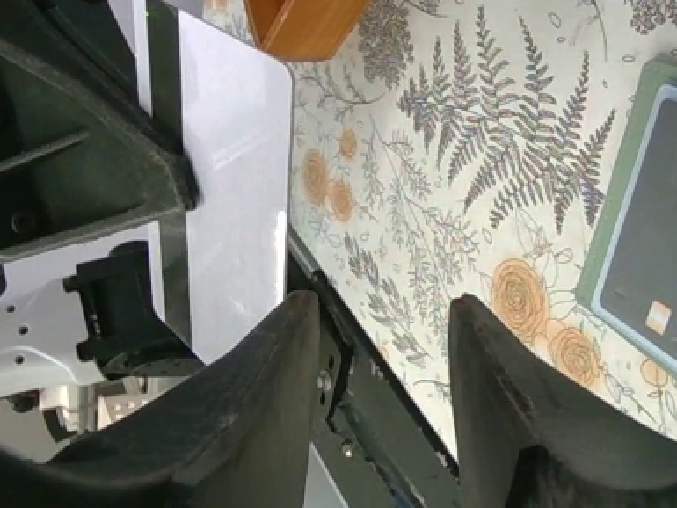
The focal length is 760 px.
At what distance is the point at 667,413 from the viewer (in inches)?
11.32

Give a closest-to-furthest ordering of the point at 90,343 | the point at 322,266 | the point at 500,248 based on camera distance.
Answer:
the point at 500,248 → the point at 90,343 → the point at 322,266

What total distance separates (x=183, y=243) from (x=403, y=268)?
0.914ft

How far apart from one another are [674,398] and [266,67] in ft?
0.741

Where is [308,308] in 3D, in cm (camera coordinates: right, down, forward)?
(-0.5, 0.9, 13.3)

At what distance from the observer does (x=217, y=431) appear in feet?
0.267

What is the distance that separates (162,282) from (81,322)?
33.1cm

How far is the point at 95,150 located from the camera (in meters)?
0.177

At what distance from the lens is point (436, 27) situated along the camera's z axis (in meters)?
0.383

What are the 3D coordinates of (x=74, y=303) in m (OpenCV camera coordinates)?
(-0.167, 0.031, 0.498)

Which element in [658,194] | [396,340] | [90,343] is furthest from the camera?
[90,343]

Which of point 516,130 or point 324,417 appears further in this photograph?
point 324,417

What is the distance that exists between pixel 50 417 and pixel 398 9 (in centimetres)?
153.4

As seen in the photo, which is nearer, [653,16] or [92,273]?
[653,16]

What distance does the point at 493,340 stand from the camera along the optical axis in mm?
113

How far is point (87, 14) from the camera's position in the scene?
196mm

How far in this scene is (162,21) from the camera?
0.148 metres

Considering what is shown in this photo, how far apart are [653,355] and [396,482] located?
9.57 inches

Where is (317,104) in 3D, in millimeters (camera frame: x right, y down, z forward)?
(-14, -101, 512)

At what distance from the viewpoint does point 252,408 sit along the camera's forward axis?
0.089 meters

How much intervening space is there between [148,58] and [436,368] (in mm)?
301

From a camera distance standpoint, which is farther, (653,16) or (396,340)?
(396,340)

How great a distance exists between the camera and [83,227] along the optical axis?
0.188m
